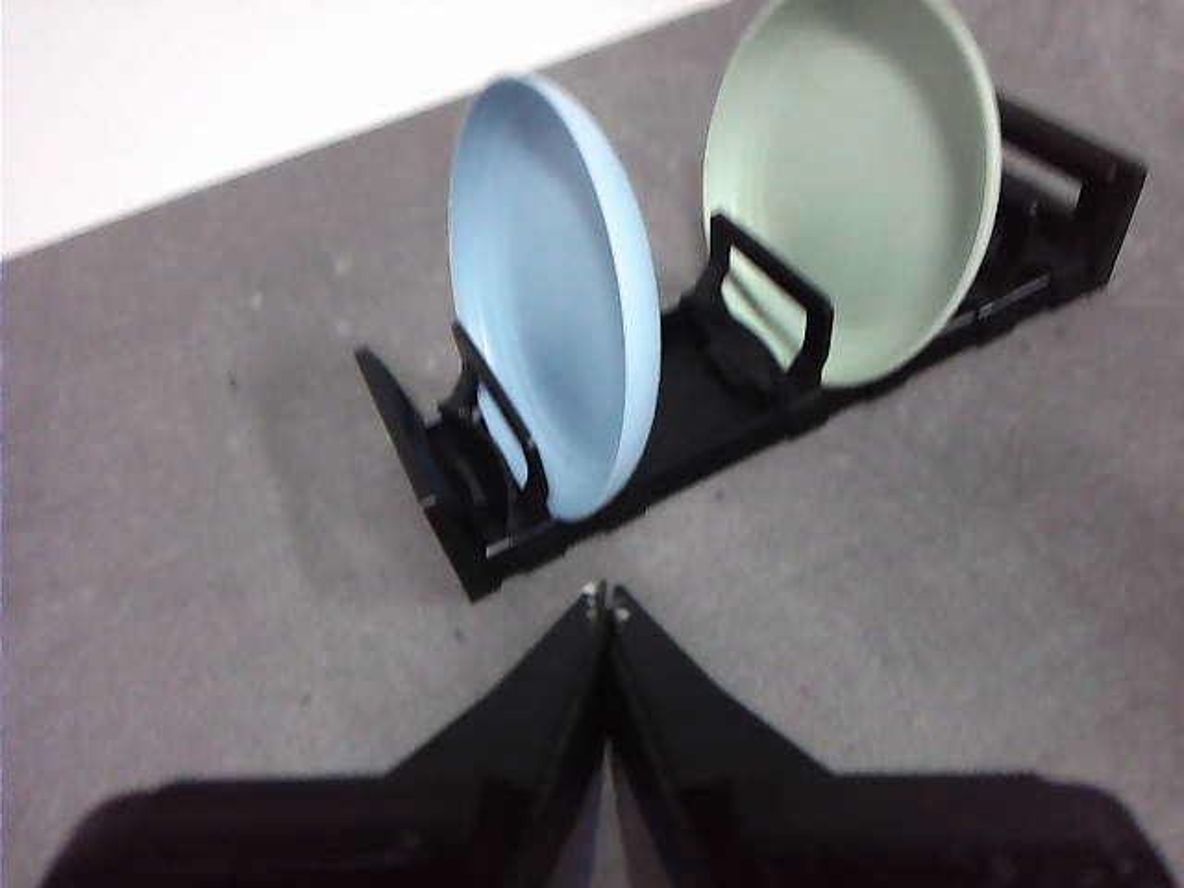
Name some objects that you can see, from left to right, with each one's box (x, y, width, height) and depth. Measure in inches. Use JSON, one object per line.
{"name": "black dish rack", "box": [355, 96, 792, 503], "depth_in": 19.4}
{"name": "light blue plate", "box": [450, 76, 210, 444], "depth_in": 16.0}
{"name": "light green plate", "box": [705, 0, 296, 387], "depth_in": 16.7}

